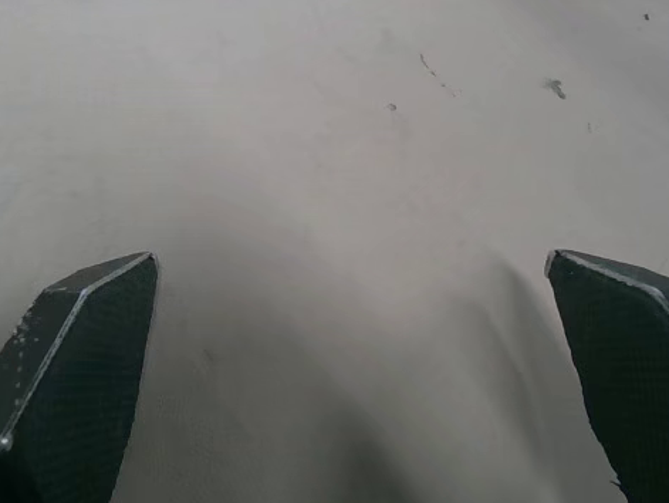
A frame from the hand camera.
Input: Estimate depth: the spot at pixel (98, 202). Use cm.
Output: 11.0
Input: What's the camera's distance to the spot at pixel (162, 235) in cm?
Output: 10.9
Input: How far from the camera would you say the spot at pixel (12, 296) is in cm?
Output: 9.8
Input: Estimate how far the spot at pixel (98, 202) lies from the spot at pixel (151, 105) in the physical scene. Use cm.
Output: 2.9
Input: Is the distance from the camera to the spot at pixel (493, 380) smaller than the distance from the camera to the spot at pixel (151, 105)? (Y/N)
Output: Y
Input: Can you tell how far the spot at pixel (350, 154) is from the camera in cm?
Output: 12.8
